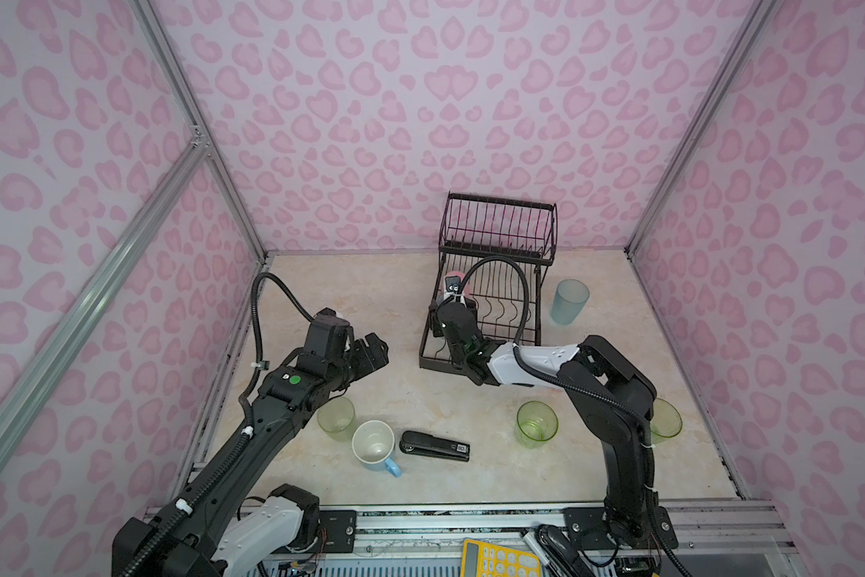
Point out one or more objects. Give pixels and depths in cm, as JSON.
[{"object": "white mug blue handle", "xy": [373, 442], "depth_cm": 84.9}, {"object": "black stapler", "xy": [421, 443], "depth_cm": 80.7}]
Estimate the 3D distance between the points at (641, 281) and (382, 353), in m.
0.905
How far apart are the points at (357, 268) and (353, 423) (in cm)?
53.1
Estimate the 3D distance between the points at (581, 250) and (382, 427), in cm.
83.8
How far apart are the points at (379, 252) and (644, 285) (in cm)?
83.1
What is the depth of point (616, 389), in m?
0.538
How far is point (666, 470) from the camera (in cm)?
82.4
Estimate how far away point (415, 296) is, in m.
1.111
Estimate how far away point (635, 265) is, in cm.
125.7
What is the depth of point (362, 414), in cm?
90.0
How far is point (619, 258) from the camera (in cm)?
121.8
